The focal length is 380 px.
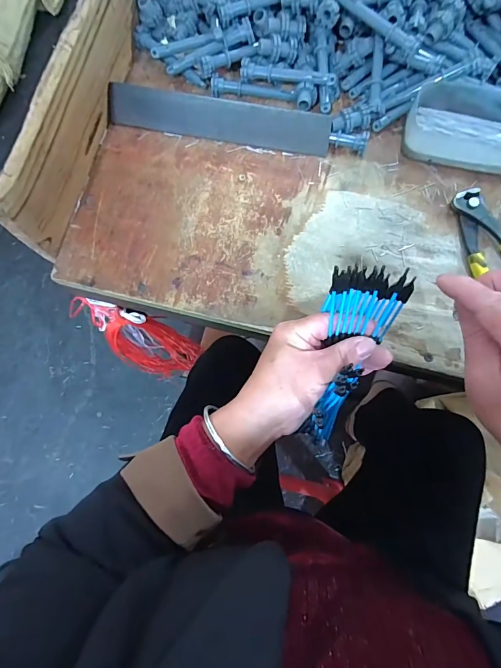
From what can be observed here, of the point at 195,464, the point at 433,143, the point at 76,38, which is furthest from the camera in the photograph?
the point at 433,143

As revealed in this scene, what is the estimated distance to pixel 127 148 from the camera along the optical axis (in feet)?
1.287

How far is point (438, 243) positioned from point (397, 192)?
6.6 centimetres

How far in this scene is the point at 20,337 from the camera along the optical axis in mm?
1192

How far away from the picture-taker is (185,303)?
355mm

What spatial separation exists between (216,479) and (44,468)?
106.3 centimetres

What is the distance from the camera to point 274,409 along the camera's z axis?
0.912 ft

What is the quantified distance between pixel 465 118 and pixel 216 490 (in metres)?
0.431

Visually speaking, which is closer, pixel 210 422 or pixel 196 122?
pixel 210 422

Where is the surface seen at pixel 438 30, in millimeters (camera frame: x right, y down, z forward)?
(183, -294, 364)

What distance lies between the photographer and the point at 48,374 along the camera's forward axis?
1.150 meters

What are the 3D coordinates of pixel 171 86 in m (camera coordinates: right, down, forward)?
(-0.087, -0.271, 0.412)

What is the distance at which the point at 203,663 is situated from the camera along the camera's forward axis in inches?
5.97

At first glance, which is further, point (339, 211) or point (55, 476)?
point (55, 476)

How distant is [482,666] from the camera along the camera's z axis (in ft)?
0.636

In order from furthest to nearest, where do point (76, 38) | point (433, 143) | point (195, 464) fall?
point (433, 143)
point (76, 38)
point (195, 464)

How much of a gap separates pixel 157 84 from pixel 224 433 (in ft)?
1.257

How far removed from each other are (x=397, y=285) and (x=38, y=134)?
0.992 ft

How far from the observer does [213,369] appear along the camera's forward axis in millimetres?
523

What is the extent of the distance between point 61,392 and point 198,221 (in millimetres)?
966

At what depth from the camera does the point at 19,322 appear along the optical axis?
1.210 metres

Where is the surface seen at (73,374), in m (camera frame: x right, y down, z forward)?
(-0.541, 0.122, 1.148)
